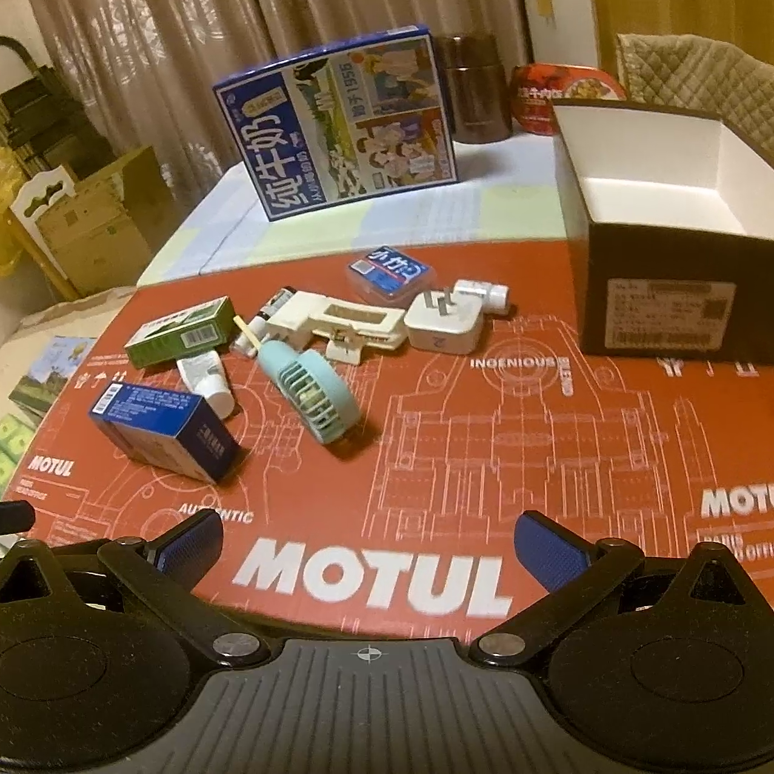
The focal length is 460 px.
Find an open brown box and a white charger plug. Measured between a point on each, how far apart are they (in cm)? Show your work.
Open brown box: pixel (703, 326), depth ≈ 26.5 cm
White charger plug: pixel (446, 332), depth ≈ 34.5 cm
Gap across the image ≈ 18.8 cm
Depth gap = 34.5 − 26.5 = 8.0 cm
Straight-line distance = √(gap across the image² + depth gap²) = √(18.8² + 8.0²) = 20.4 cm
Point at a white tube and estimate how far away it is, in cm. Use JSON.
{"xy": [210, 380], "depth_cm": 37.4}
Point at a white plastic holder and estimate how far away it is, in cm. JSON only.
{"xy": [337, 320], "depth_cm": 38.2}
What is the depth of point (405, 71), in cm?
43.6
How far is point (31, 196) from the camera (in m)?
1.138
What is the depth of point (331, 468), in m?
0.319
